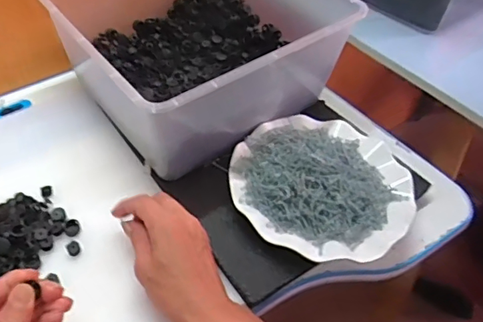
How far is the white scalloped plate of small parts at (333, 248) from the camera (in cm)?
52.0
